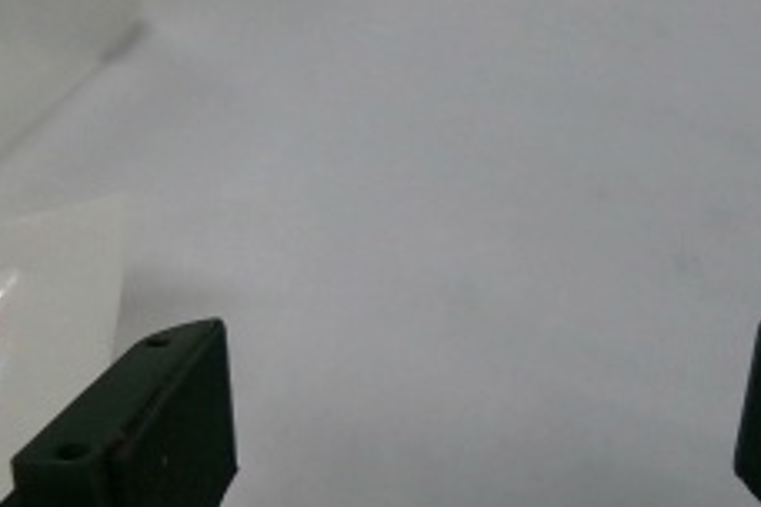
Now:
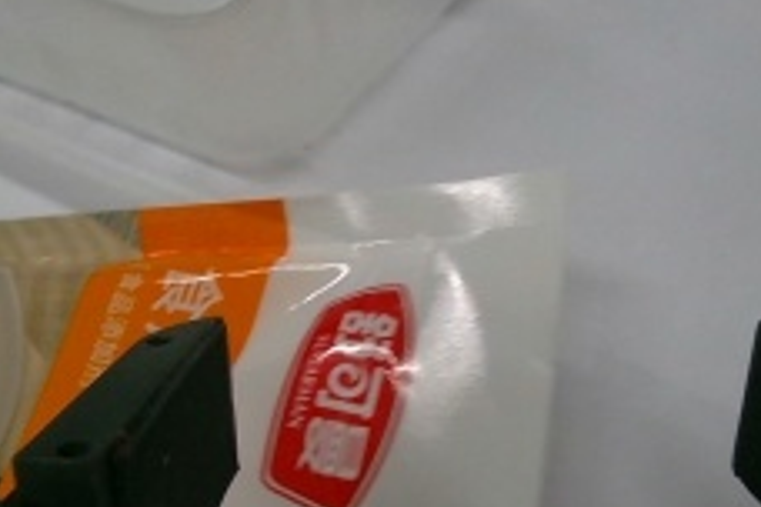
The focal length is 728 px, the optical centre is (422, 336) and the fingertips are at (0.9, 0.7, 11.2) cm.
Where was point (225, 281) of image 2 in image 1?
out of view
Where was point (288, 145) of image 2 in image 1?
out of view
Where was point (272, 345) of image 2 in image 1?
out of view
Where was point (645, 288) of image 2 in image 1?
[260, 299]
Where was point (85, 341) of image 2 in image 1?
out of view
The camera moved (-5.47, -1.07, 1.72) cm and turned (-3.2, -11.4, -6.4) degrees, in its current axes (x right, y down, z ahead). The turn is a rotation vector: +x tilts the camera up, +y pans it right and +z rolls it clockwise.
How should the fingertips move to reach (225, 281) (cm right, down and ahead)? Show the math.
In image 1: out of view, so can't triangulate
Estimated depth ≈ 16.3 cm
Right of the camera = (x − centre x) × depth / focal length = (225 − 422) × 16.3 / 728 = -4.4 cm
Down from the camera = (y − centre y) × depth / focal length = (281 − 336) × 16.3 / 728 = -1.2 cm
Offset = (right, down, depth) − fingertips = (-4.4, -1.2, 16.3) − (0.9, 0.7, 11.2) = (-5.3, -1.9, 5.1) cm
Between the fingers? no
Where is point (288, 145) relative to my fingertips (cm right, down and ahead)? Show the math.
In image 1: out of view, so can't triangulate
Estimated depth ≈ 20.5 cm
Right of the camera = (x − centre x) × depth / focal length = (288 − 422) × 20.5 / 728 = -3.8 cm
Down from the camera = (y − centre y) × depth / focal length = (145 − 336) × 20.5 / 728 = -5.4 cm
Offset = (right, down, depth) − fingertips = (-3.8, -5.4, 20.5) − (0.9, 0.7, 11.2) = (-4.7, -6.1, 9.3) cm
Between the fingers? no
